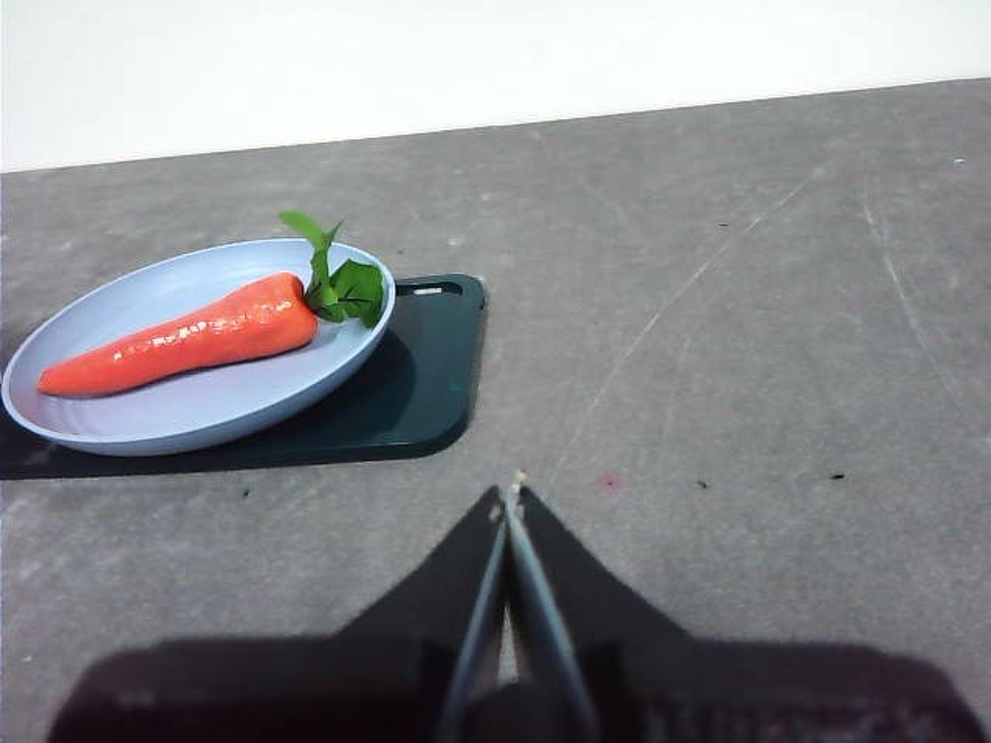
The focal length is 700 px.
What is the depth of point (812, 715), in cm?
5.3
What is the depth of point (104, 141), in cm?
75.6
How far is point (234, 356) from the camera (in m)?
0.366
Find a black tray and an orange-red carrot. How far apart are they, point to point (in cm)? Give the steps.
Black tray: at (404, 406), depth ≈ 33.9 cm
Orange-red carrot: at (264, 318), depth ≈ 36.0 cm
Gap in the image plane ≈ 8.8 cm
Depth gap = 36.0 − 33.9 = 2.1 cm
Straight-line distance = √(gap in the image plane² + depth gap²) = √(8.8² + 2.1²) = 9.0 cm
